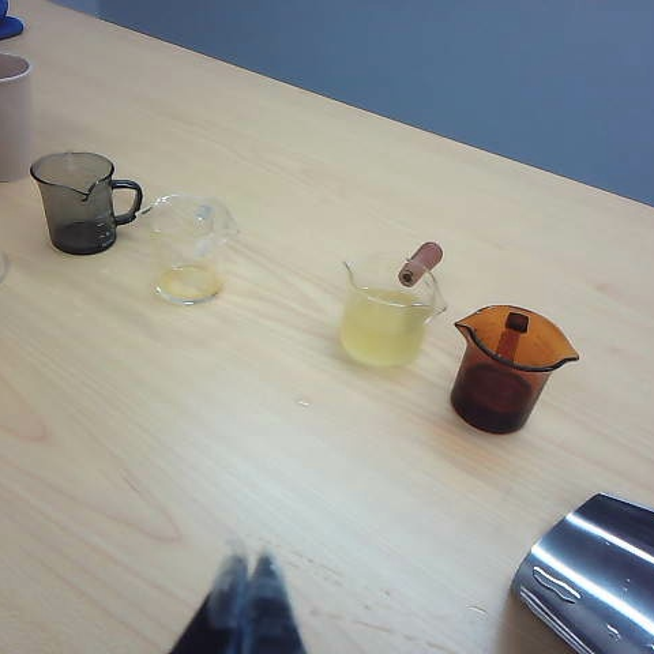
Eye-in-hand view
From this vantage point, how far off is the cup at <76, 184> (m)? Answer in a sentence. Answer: The range from the camera to the cup at <76, 184> is 0.490 m.
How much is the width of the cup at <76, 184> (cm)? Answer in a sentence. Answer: To fit around the cup at <76, 184>, the fingers should spread 7.2 cm.
